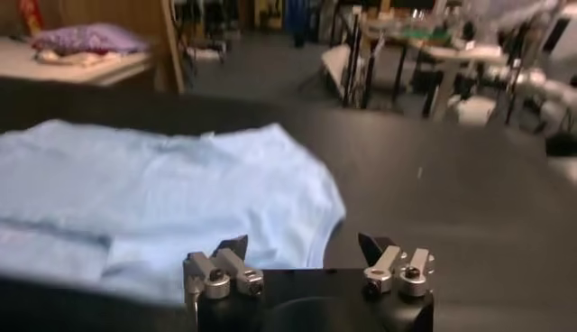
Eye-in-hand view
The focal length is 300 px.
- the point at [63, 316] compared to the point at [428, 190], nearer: point at [63, 316]
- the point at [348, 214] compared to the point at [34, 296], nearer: point at [34, 296]
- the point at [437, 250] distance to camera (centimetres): 37
